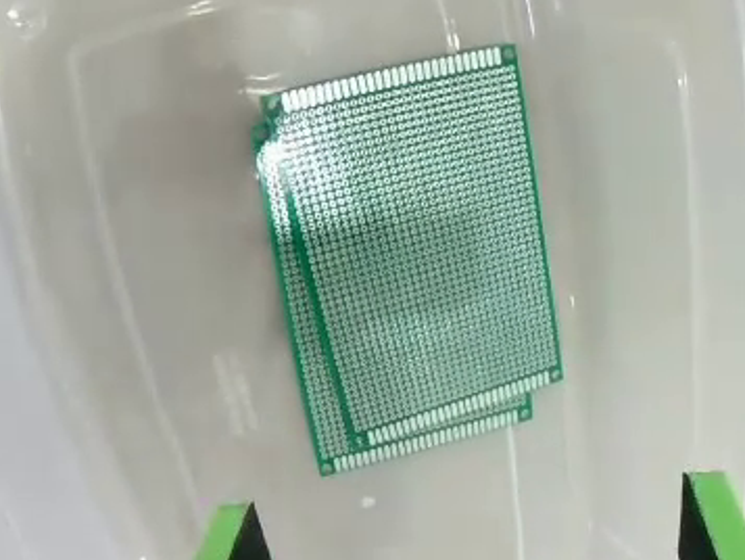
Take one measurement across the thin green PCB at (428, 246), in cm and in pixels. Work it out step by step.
Physical span ≈ 7.9 cm
Edge pixels: (304, 274), (540, 222)
Span in the image = sqrt((540 - 304)^2 + (274 - 222)^2) = 242 px
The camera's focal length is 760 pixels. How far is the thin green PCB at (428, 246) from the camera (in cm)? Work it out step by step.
Distance = focal length * physical span / span in the image = 760 * 7.9 / 242 = 24.8 cm
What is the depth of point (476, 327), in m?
0.254
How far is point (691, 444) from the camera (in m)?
0.229
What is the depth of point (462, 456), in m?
0.271
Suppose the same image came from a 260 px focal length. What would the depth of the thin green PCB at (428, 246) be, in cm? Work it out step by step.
Distance = focal length * physical span / span in the image = 260 * 7.9 / 242 = 8.5 cm
